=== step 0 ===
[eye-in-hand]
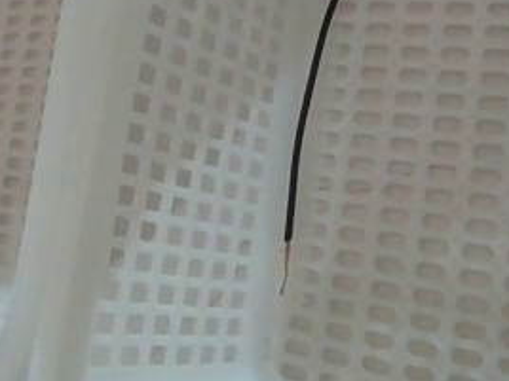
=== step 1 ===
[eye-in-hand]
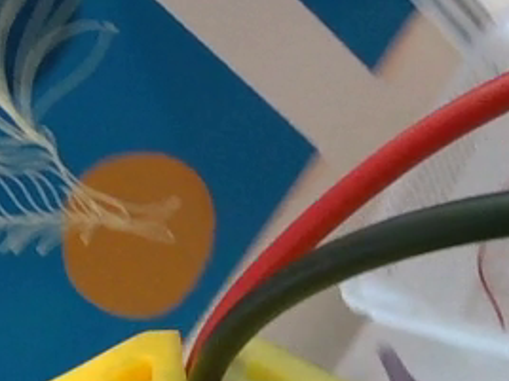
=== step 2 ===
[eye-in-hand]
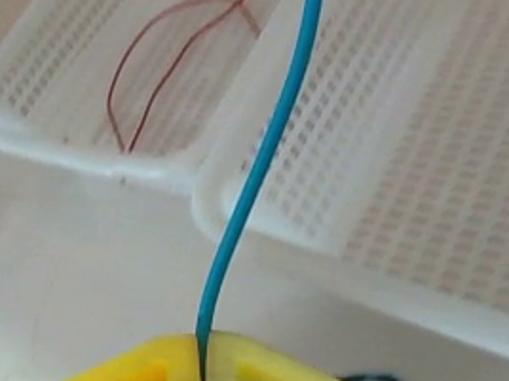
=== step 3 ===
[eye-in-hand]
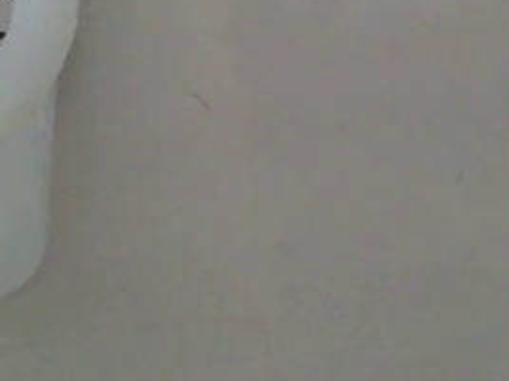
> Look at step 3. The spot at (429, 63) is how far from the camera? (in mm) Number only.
270
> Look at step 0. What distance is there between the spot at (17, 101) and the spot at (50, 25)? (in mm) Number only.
42
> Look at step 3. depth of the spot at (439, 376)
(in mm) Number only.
200
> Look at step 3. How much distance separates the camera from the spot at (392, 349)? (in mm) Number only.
206
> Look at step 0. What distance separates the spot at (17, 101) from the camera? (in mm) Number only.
372
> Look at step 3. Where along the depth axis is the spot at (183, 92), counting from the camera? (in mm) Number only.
272
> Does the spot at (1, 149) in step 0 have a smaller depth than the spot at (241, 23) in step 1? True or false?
True.
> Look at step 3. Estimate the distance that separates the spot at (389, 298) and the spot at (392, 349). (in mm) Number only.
15
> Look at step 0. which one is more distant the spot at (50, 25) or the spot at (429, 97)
spot at (50, 25)
